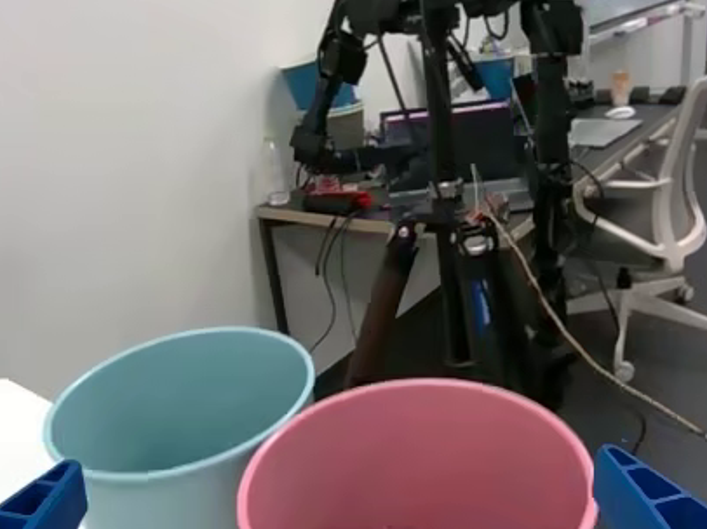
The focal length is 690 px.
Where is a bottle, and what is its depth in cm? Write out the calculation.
Location: (274, 188)
Edges: (263, 141), (278, 203)
Span in pixels = sqrt((278 - 263)**2 + (203 - 141)**2) = 64 px
Physical span ~ 18.9 cm
Depth = focal length * physical span / span in pixels = 690 * 18.9 / 64 = 203.8 cm
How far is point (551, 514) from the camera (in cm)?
34.7
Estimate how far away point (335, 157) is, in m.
1.148
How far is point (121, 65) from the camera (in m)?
1.641
